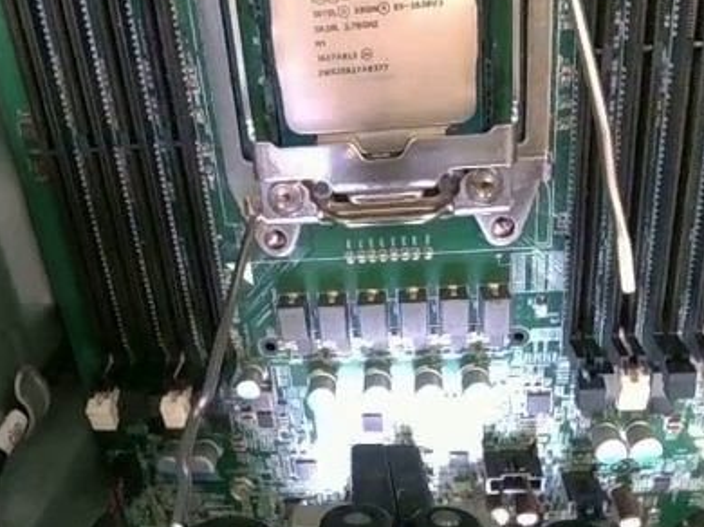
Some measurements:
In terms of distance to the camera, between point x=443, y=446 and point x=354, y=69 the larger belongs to point x=443, y=446.
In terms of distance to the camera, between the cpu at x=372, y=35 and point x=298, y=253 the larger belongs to point x=298, y=253.
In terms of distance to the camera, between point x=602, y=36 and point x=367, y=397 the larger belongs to point x=367, y=397.
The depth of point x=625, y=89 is 0.155 meters.
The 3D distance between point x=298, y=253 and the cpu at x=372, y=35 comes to 0.058 meters.
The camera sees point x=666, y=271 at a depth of 0.173 meters.
